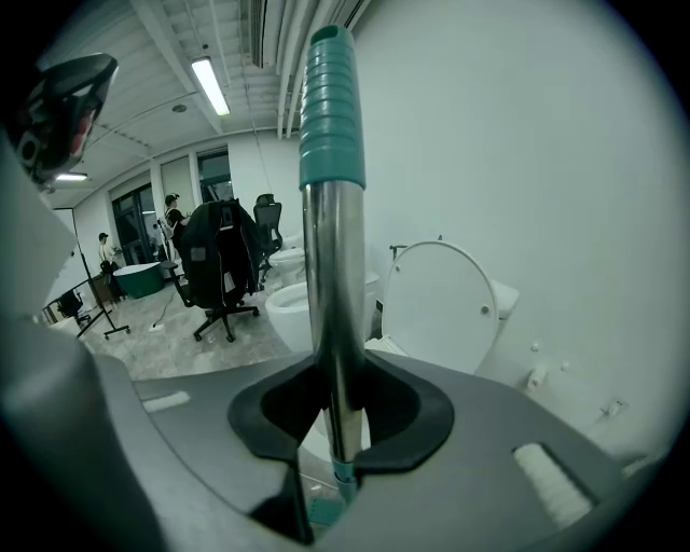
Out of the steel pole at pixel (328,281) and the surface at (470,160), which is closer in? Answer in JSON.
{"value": "steel pole at pixel (328,281)"}
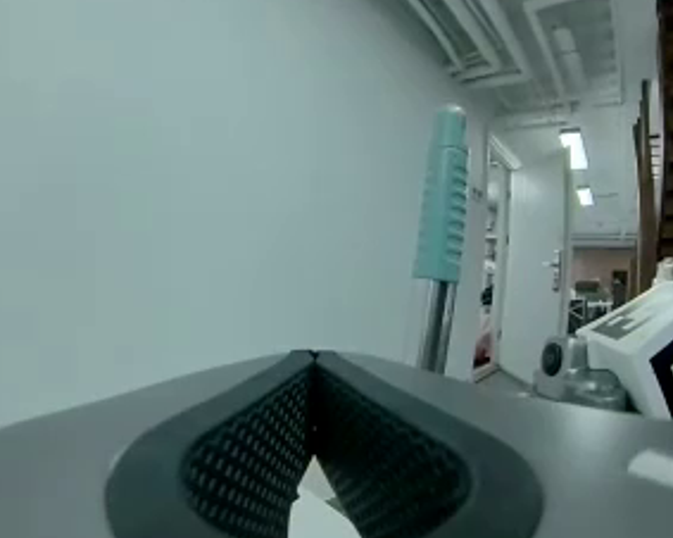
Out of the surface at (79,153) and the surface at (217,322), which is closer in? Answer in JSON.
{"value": "surface at (79,153)"}
